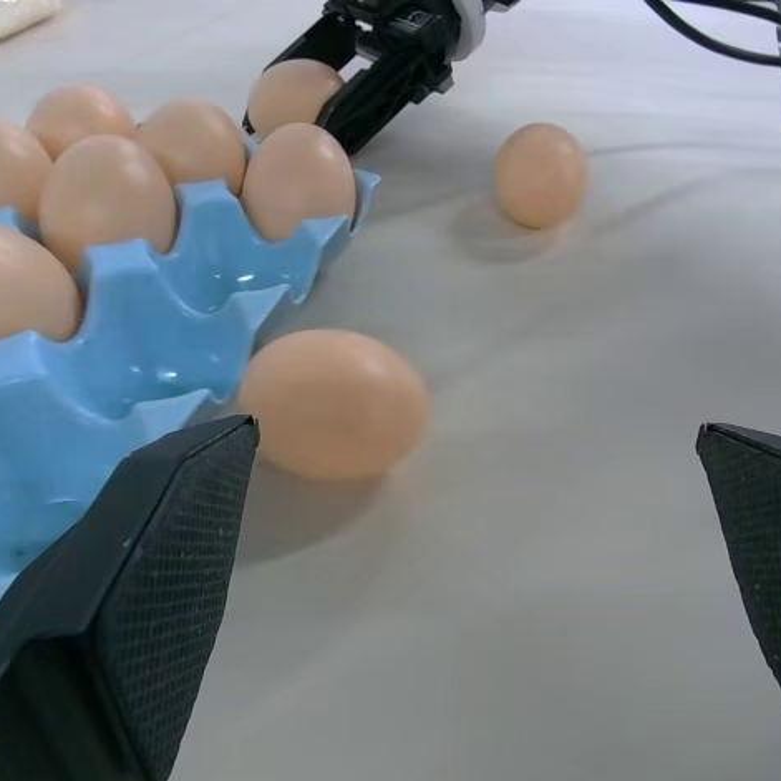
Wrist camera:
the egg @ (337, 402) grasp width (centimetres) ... 4.8
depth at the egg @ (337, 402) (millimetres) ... 162
